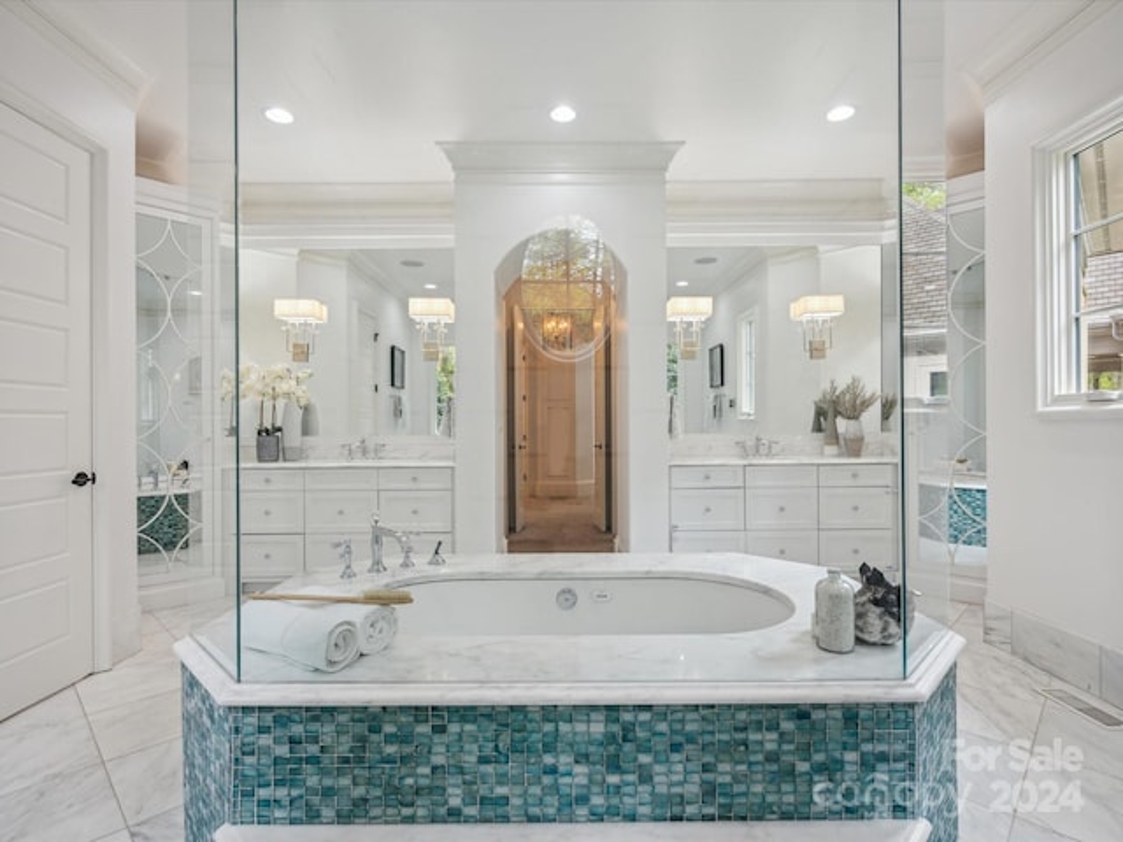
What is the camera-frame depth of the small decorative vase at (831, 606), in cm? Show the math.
Edge pixels: (834, 569), (834, 653)
Physical size across the view ≈ 20.7 cm
Size in pixels = 653 - 569 = 84 px
Focal length ≈ 590 px
Depth = focal length * physical size / size in pixels = 590 * 20.7 / 84 = 145.4 cm
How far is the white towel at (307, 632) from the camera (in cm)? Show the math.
Edge pixels: (241, 631), (359, 642)
Physical size across the view ≈ 27.7 cm
Size in pixels = sqrt((359 - 241)^2 + (642 - 631)^2) = 119 px
Depth = focal length * physical size / size in pixels = 590 * 27.7 / 119 = 137.3 cm
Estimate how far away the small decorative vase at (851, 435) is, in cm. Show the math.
Edge pixels: (853, 418), (853, 457)
Physical size across the view ≈ 13.8 cm
Size in pixels = 457 - 418 = 39 px
Depth = focal length * physical size / size in pixels = 590 * 13.8 / 39 = 208.8 cm
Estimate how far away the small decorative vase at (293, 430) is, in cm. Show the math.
Edge pixels: (292, 401), (291, 460)
Physical size across the view ≈ 22.1 cm
Size in pixels = sqrt((292 - 291)^2 + (460 - 401)^2) = 59 px
Depth = focal length * physical size / size in pixels = 590 * 22.1 / 59 = 221.0 cm
